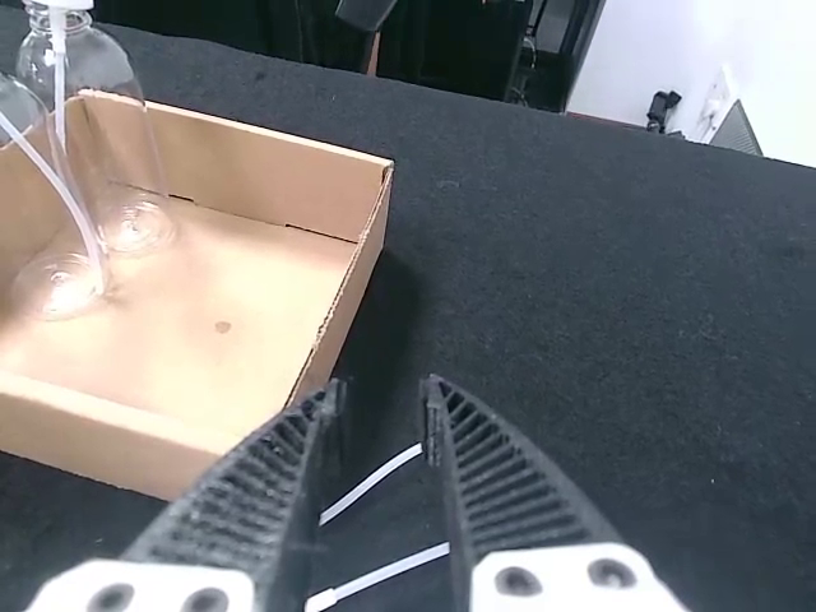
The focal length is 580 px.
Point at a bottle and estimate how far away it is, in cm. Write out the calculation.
Pixel: (60, 281)
Opposite edges: (35, 95), (64, 318)
Size in the image = √((64 - 35)² + (318 - 95)²) = 225 px
Actual size ≈ 10.9 cm
Distance = focal length × actual size / size in the image = 580 × 10.9 / 225 = 28.1 cm
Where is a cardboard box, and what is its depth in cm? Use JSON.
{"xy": [129, 394], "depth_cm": 26.7}
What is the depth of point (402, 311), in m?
0.32
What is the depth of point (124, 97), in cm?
26.4
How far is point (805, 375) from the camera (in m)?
0.32
